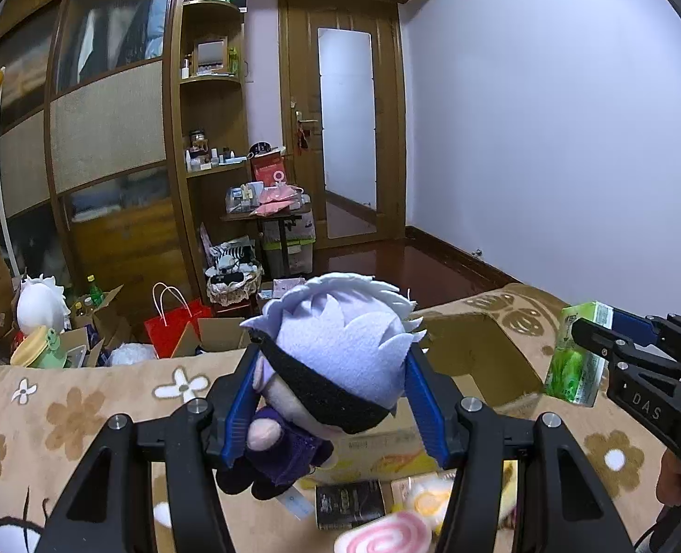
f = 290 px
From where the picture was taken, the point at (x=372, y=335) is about 98 millimeters away.
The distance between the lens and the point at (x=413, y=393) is 91 millimeters.
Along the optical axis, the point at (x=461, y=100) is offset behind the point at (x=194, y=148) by 244 millimeters.
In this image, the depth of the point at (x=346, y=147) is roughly 1911 millimeters.
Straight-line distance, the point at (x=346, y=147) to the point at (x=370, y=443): 2013 millimeters.
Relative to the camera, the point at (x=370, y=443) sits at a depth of 195 millimeters.
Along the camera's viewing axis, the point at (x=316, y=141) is 1771 millimeters out.
